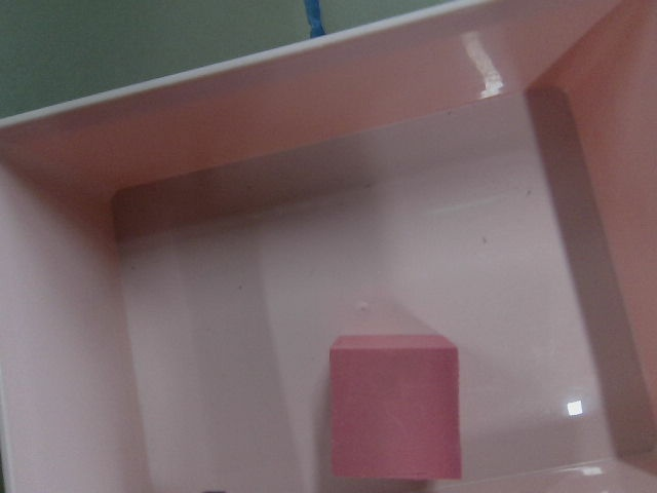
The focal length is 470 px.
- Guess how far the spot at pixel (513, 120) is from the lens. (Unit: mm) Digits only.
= 310
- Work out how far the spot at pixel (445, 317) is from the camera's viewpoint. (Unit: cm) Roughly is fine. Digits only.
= 30
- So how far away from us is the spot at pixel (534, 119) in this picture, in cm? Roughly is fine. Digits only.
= 31
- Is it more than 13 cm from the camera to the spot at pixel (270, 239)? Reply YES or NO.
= YES.
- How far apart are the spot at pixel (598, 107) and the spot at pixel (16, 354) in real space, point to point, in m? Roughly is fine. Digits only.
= 0.34
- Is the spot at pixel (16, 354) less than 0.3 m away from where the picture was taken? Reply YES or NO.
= YES.
